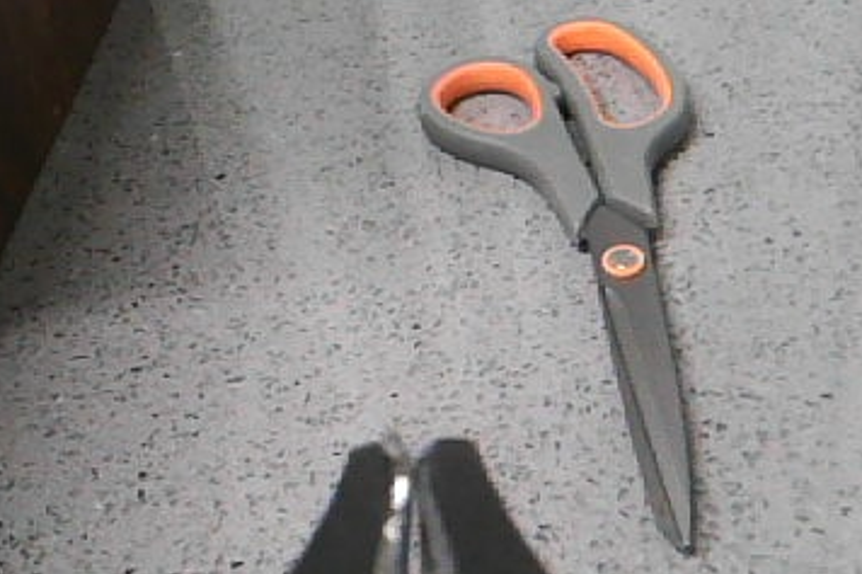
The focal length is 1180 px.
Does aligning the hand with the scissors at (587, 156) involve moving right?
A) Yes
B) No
A
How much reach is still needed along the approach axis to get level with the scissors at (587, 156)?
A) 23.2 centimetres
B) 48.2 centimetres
A
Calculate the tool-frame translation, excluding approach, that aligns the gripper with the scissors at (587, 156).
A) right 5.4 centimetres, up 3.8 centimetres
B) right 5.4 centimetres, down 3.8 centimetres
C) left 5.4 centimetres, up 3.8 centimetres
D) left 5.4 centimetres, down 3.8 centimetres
B
